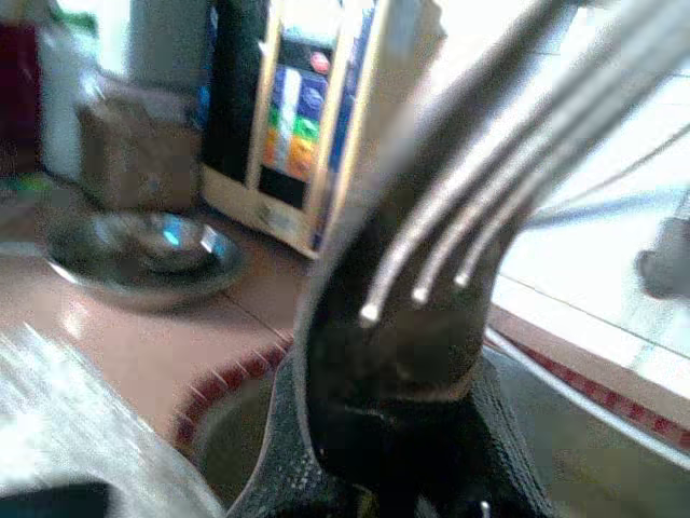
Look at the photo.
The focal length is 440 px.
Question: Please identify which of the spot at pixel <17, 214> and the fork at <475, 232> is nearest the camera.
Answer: fork at <475, 232>

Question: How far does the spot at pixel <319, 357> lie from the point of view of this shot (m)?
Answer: 0.073

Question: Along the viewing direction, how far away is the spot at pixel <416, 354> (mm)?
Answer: 74

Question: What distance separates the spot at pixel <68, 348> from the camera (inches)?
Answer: 11.3

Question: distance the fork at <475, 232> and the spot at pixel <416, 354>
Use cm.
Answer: 2.5

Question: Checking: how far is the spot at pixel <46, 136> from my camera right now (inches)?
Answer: 22.2

